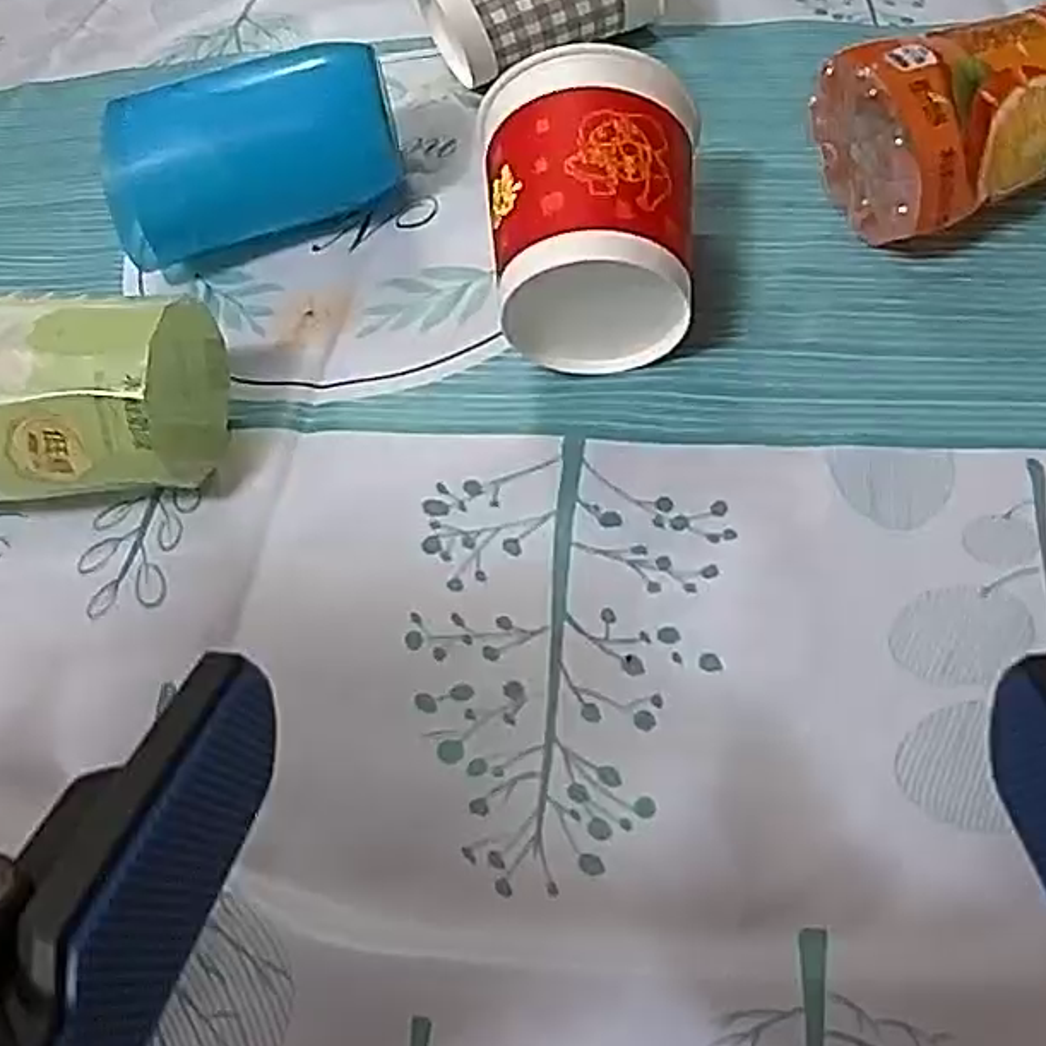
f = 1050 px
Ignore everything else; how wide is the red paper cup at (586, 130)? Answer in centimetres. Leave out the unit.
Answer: 5.6
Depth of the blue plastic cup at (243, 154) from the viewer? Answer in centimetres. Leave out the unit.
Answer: 32.8
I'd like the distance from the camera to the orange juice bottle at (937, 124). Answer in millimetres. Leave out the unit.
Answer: 289
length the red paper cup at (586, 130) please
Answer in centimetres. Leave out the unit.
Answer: 9.7
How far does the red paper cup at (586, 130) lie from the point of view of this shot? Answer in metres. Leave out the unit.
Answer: 0.286
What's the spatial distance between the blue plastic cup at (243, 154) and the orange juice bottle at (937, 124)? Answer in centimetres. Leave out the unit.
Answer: 22.2
